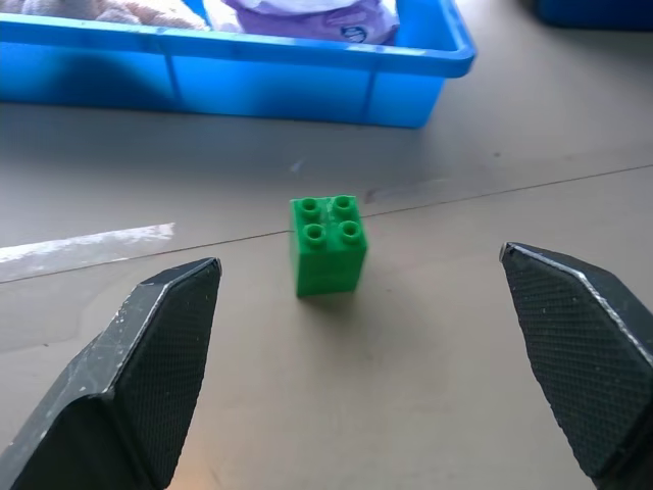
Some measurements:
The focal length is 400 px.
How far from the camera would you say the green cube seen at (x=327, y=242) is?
Somewhere near 17.9 centimeters.
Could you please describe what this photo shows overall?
A green toy building block stands on a grey-beige surface between the two dark, textured fingers of a gripper. Behind it is a bright blue plastic bin holding a purple package and some soft, fluffy-looking material. Part of another blue object is visible in the top right corner.
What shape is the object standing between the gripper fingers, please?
A rectangular block with four round studs on top.
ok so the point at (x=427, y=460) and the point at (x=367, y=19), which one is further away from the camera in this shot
The point at (x=367, y=19) sits farther back.
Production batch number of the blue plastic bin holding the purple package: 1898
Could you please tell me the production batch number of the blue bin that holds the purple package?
The production batch number of that blue bin is 1898.
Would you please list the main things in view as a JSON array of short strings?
["green toy block", "blue plastic bin", "purple package", "soft fluffy material", "two dark gripper fingers", "grey-beige surface", "strip of whitish tape or marking", "partly visible blue object"]
